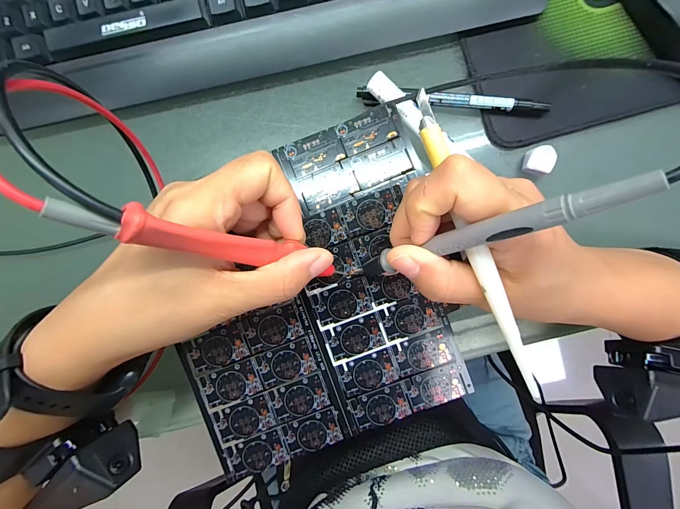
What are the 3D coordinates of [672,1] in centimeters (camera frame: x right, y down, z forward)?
(22.6, -17.2, 21.4)

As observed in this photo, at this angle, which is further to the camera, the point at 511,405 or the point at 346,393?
the point at 511,405

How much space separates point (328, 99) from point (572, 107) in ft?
0.61

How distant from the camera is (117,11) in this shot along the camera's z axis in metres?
0.22

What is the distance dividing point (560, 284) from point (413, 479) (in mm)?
204

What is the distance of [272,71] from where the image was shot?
0.24 metres

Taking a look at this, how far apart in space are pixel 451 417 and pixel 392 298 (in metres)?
0.23

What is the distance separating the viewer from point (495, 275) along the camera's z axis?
146mm

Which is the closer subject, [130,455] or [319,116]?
[130,455]

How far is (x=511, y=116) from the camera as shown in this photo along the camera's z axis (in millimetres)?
239

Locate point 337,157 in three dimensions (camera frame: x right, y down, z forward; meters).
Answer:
(-0.002, -0.065, 0.211)

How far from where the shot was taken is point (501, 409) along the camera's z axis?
0.43 metres

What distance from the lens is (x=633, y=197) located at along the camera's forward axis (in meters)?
0.10

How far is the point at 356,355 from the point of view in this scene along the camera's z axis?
0.670 ft

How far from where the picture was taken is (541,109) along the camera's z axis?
233 millimetres

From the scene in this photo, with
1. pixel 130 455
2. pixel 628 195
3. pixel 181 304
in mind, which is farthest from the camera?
pixel 130 455

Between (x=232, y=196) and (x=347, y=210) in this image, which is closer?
(x=232, y=196)

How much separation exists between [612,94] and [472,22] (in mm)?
118

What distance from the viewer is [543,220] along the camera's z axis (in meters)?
0.11

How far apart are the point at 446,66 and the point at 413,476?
0.33 meters

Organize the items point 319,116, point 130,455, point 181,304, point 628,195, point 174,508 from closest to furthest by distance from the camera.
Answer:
point 628,195 → point 181,304 → point 130,455 → point 319,116 → point 174,508

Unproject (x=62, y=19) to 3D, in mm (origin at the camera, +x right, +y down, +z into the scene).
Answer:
(-196, -166, 222)

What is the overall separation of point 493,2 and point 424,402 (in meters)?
0.29
